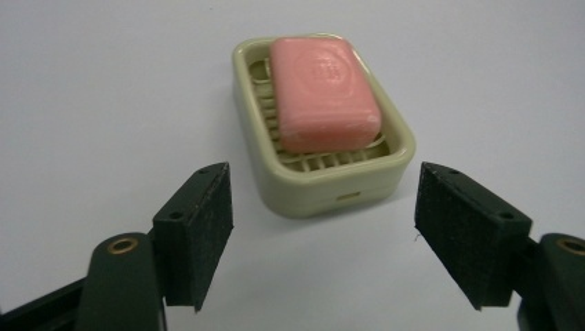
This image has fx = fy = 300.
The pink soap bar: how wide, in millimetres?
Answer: 52mm
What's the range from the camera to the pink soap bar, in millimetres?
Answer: 152mm
